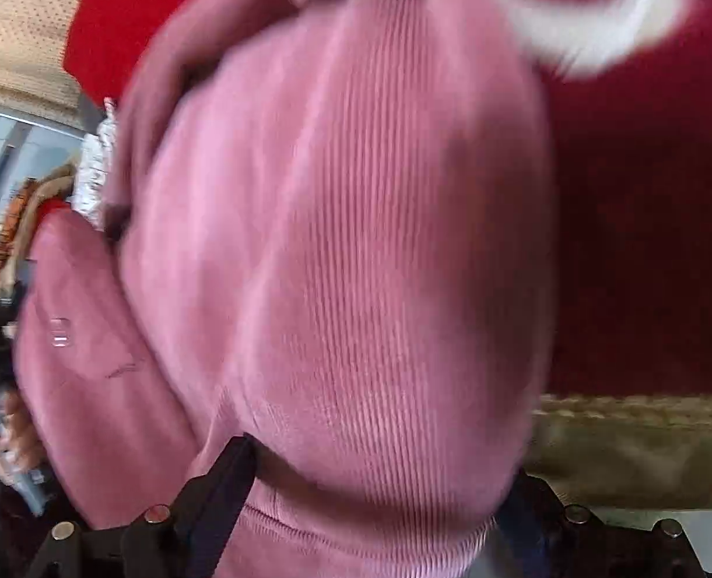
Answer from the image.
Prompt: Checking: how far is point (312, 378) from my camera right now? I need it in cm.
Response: 7.6

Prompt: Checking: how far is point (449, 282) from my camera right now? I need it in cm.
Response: 6.1

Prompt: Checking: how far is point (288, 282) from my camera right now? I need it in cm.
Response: 7.6

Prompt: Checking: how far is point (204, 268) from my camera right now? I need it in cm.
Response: 11.9

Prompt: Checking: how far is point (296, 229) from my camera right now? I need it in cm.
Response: 7.3

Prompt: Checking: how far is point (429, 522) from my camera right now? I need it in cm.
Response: 7.1

